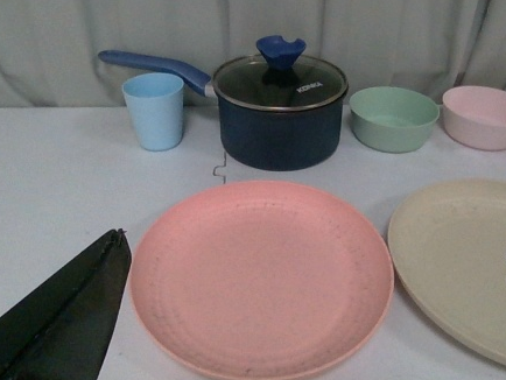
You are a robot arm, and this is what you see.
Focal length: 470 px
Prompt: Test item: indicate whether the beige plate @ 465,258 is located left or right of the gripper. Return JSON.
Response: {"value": "right"}

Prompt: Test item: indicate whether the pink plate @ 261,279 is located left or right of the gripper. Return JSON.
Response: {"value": "left"}

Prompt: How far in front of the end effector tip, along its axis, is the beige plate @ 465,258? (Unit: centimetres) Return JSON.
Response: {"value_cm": 24.1}

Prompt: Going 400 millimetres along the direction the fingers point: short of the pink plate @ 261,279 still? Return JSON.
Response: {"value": false}

